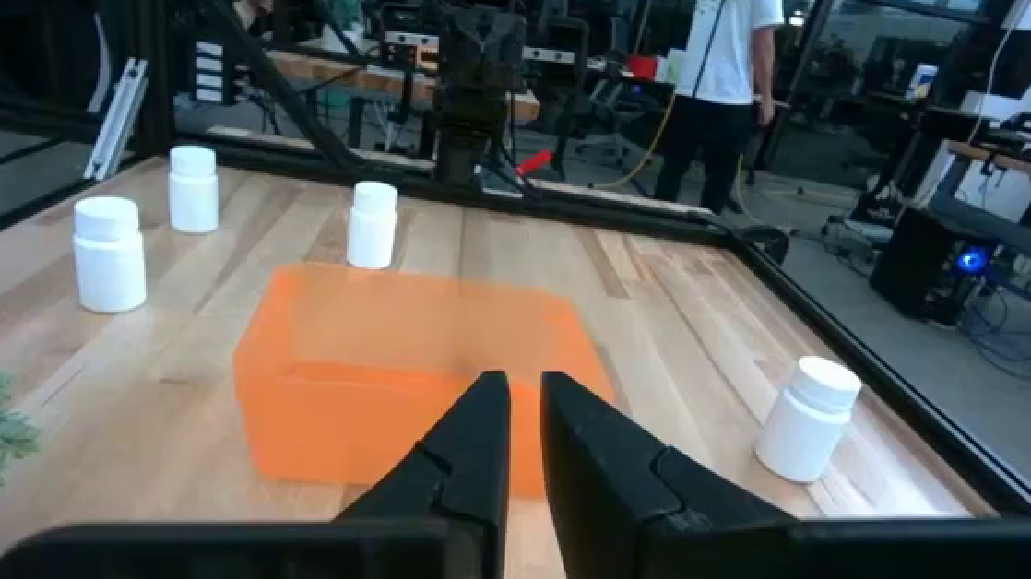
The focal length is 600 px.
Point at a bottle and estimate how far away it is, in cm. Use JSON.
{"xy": [107, 238], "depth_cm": 38.1}
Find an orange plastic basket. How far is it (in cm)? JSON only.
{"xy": [366, 347], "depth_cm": 39.7}
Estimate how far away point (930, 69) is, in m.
3.37
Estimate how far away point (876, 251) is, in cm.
362.7
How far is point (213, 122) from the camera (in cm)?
89.3
